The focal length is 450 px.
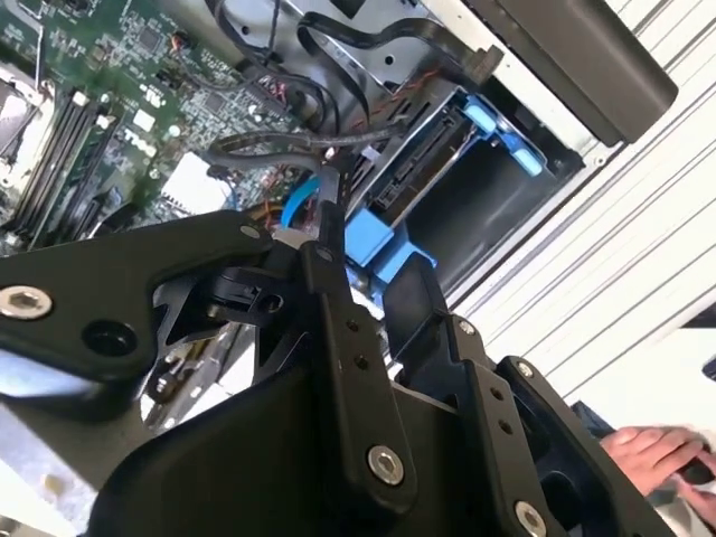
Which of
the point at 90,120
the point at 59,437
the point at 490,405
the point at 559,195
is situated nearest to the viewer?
the point at 59,437

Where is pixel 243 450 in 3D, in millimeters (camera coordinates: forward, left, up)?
(65, 17, -27)

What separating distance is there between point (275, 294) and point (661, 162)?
37.8 cm

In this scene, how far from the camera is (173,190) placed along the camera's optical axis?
1.182ft

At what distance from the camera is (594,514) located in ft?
0.276

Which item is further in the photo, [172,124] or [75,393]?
[172,124]

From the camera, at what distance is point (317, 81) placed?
33.3 cm

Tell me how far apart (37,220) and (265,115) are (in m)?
0.210

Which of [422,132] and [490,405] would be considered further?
[422,132]

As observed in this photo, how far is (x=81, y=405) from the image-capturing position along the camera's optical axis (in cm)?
6.3

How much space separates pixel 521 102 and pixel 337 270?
13.2cm

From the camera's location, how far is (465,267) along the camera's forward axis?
0.793ft

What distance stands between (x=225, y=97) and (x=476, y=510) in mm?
333

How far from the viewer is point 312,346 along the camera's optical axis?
90 mm

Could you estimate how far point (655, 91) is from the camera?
0.188 m

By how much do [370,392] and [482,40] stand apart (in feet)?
0.527

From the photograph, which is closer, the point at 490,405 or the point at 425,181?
the point at 490,405

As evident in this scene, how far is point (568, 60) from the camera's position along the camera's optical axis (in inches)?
7.13

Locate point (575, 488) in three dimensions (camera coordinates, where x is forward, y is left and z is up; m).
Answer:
(0.090, -0.045, -0.046)

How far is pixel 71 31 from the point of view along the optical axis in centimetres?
31.7

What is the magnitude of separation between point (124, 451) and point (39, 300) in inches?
1.00

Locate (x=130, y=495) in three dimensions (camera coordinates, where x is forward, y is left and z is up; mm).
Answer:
(52, 27, -27)

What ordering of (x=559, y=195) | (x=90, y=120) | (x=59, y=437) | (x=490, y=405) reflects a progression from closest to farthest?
(x=59, y=437)
(x=490, y=405)
(x=559, y=195)
(x=90, y=120)
